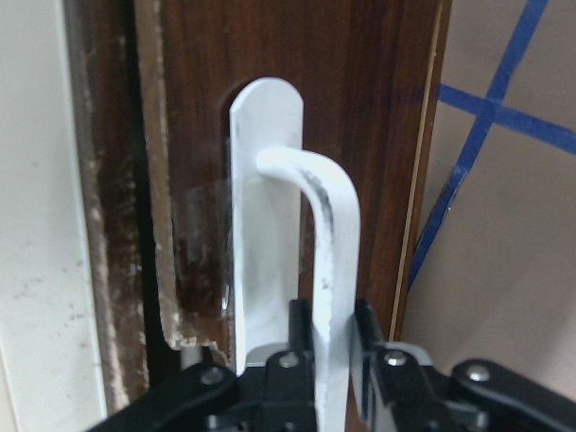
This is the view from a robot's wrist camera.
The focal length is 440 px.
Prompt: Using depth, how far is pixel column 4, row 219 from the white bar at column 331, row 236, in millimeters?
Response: roughly 89 mm

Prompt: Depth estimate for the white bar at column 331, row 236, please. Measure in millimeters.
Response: roughly 128 mm

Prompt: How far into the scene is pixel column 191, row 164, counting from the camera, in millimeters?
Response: roughly 132 mm

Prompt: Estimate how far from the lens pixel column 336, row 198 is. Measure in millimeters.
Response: roughly 128 mm

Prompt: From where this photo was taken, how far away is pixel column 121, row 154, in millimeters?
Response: roughly 130 mm

